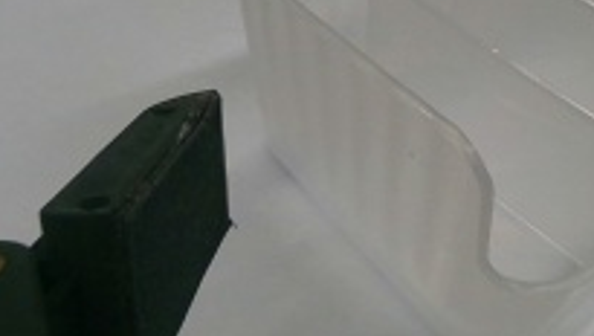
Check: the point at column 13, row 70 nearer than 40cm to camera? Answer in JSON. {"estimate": true}
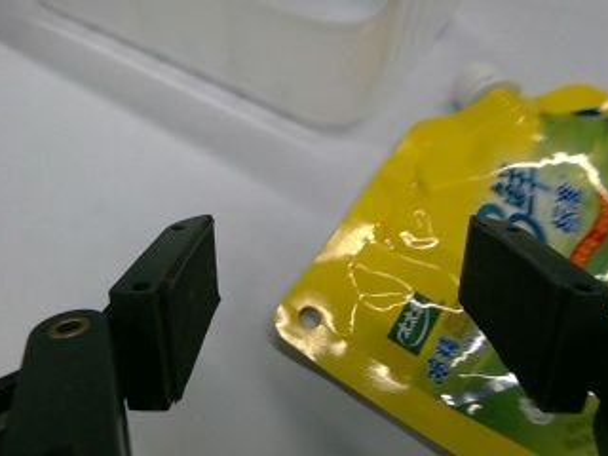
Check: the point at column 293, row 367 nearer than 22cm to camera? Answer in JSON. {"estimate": true}
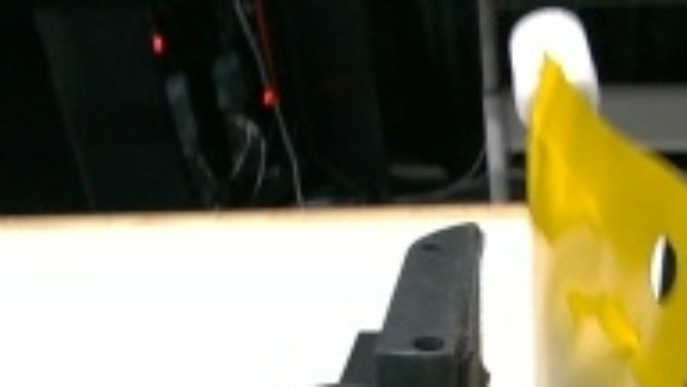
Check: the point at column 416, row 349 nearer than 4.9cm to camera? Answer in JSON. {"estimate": false}
